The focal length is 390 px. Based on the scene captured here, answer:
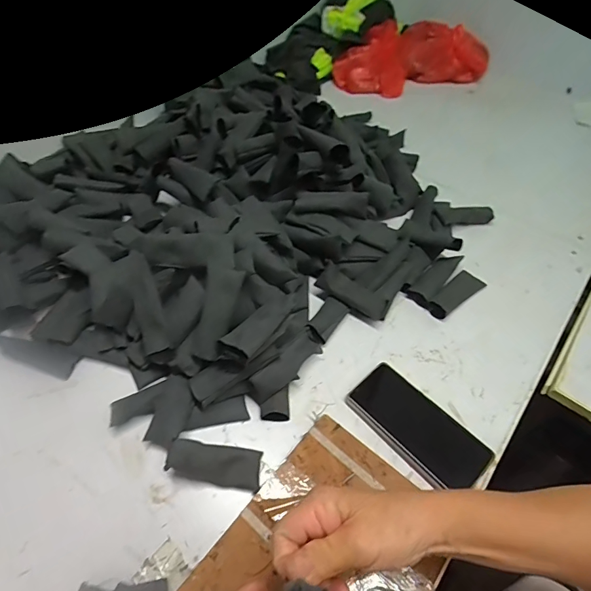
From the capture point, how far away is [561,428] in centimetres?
72.1

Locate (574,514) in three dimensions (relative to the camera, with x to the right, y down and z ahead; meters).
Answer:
(0.189, 0.148, 0.266)

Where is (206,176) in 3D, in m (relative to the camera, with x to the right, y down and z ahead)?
(-0.139, -0.185, 0.615)

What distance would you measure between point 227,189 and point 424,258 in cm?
32.9

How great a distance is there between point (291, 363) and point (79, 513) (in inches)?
10.55

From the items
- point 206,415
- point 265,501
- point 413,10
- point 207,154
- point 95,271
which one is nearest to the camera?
point 265,501

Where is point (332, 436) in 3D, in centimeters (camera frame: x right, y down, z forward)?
(4.2, 15.9, 44.8)

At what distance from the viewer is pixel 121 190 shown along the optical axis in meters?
0.671

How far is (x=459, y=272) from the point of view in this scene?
599 millimetres

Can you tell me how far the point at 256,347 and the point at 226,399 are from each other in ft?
0.276

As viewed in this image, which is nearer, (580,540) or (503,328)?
(580,540)

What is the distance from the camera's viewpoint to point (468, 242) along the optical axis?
2.075ft

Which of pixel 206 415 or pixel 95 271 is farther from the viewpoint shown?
pixel 95 271

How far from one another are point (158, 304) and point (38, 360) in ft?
0.641

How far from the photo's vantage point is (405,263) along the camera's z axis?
0.576 meters

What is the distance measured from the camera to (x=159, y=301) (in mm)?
447

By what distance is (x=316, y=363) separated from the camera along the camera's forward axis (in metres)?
0.516

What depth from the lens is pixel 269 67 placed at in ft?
3.102

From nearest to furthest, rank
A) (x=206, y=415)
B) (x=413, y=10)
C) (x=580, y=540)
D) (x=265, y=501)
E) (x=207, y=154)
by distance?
(x=580, y=540) → (x=265, y=501) → (x=206, y=415) → (x=207, y=154) → (x=413, y=10)

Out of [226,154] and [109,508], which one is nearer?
[109,508]

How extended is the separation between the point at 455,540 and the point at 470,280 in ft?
1.354

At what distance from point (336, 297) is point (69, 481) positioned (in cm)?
38.4

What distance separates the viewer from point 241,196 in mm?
636
